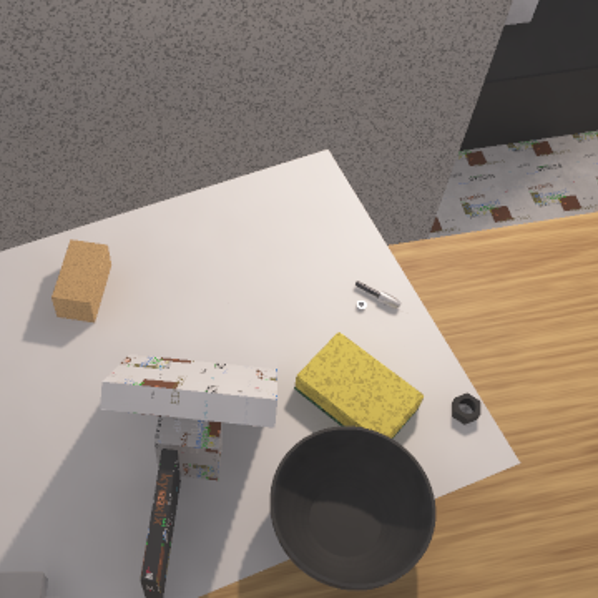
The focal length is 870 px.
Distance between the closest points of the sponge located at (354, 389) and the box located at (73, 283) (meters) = 0.22 metres
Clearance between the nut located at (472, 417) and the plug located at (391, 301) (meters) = 0.12 metres
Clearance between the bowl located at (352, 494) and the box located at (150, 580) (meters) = 0.08 metres
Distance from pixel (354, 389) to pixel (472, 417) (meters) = 0.12 metres
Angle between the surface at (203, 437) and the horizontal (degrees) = 0°
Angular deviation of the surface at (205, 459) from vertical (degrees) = 0°
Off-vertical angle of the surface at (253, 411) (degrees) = 52°
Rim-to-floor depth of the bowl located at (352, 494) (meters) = 0.05 metres
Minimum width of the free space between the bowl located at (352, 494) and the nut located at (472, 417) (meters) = 0.09 metres
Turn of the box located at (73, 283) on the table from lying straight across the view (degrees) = 83°
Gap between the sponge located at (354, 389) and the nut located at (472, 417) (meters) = 0.03 metres
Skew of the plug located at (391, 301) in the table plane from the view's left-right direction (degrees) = 31°
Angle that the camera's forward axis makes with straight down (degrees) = 32°
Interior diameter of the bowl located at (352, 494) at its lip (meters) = 0.14 metres
